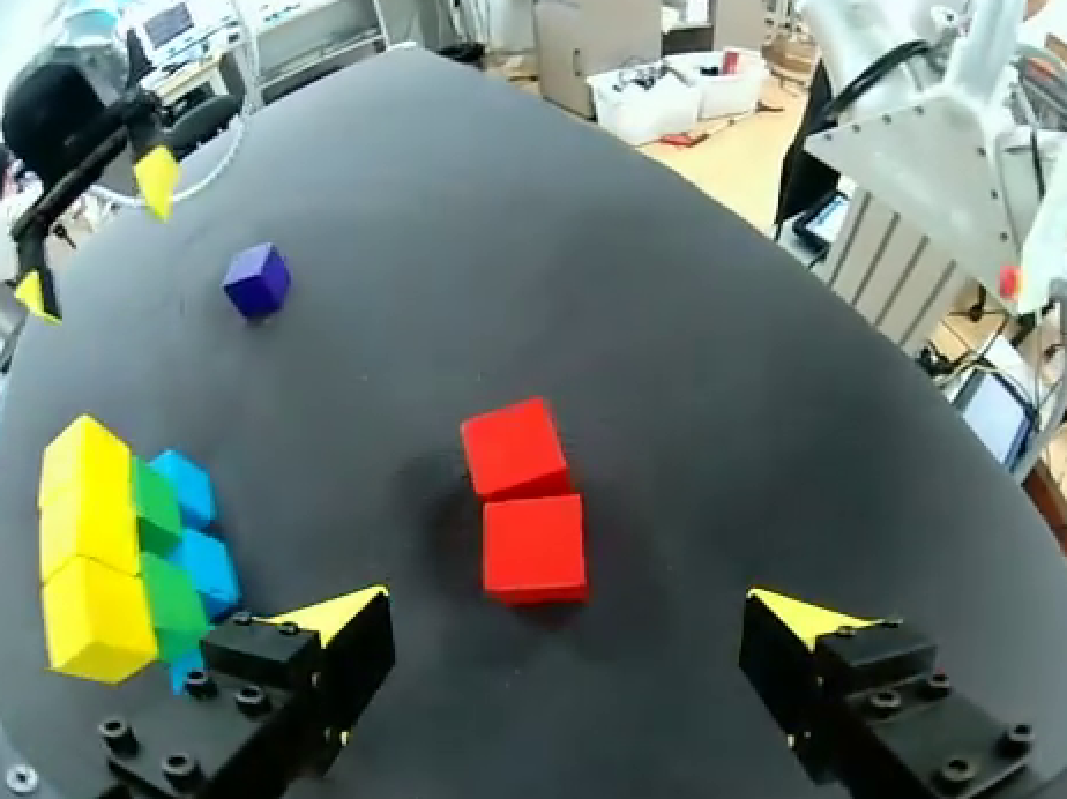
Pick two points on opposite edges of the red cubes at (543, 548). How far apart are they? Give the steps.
Actual span ≈ 3.1 cm
Edge pixels: (484, 551), (583, 546)
Apparent span = √((583 - 484)² + (551 - 546)²) = 99 px
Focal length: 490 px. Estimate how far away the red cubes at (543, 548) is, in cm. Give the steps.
Distance = focal length · actual span / apparent span = 490 · 3.1 / 99 = 15.3 cm
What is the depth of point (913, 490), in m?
0.177
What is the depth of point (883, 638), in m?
0.068
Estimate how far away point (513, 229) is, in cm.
27.3
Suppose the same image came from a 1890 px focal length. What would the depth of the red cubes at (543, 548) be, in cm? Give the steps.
Distance = focal length · actual span / apparent span = 1890 · 3.1 / 99 = 59.2 cm
